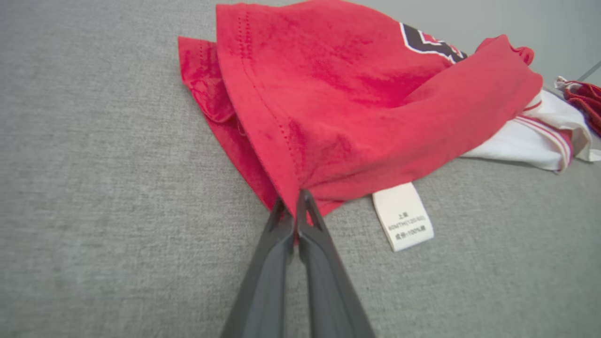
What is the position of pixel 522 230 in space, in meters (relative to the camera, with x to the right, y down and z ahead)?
(0.151, 0.036, 0.149)

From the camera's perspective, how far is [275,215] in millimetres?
87

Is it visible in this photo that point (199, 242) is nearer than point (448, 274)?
Yes

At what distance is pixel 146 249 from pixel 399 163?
12.8 cm

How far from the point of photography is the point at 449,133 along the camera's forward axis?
141 mm

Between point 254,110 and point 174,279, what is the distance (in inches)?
3.14

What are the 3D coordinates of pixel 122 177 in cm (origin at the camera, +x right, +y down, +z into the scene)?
(-7.7, 0.0, 9.6)

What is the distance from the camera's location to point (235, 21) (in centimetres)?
13.0

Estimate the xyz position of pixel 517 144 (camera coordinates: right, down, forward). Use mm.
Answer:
(180, -29, 184)

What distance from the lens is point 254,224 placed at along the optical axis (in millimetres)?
103

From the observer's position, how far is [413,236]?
0.120 metres

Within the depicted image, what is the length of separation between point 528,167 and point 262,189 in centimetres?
23.2

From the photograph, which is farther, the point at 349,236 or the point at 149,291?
the point at 349,236

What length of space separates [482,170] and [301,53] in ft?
0.514

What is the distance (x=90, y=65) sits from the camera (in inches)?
4.93

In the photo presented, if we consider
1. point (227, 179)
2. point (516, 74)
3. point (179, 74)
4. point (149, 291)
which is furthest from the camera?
point (516, 74)

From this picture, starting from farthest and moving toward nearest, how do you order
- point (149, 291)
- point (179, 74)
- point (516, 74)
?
point (516, 74) → point (179, 74) → point (149, 291)

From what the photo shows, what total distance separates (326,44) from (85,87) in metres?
0.143

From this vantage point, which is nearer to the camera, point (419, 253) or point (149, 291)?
point (149, 291)

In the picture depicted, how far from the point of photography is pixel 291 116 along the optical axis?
4.43 inches

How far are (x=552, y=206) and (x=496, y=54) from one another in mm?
132

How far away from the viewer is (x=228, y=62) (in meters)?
0.126

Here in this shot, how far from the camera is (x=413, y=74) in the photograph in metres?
0.170
